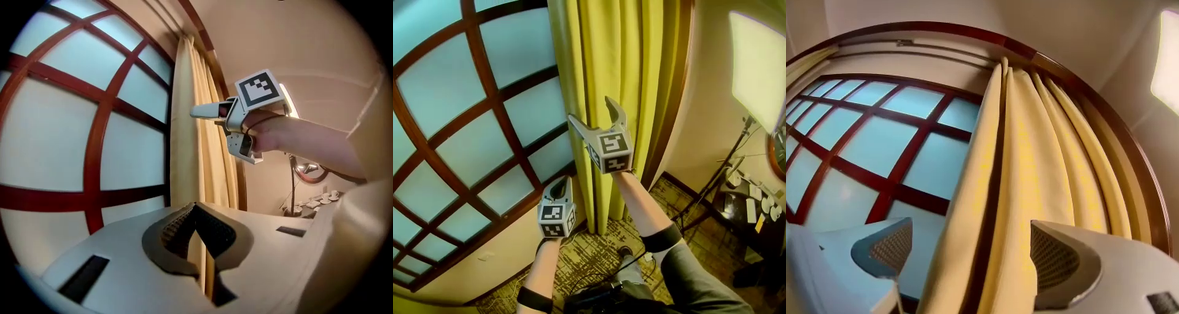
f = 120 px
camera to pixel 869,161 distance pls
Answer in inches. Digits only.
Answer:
10.7
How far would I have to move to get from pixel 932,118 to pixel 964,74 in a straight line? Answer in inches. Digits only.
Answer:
19.0
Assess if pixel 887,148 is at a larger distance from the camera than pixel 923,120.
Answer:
no
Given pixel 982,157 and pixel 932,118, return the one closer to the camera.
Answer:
pixel 982,157
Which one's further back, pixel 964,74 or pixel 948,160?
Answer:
pixel 964,74
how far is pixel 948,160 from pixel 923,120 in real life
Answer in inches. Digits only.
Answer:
7.9
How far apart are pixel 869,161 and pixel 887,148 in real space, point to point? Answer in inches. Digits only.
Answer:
2.9
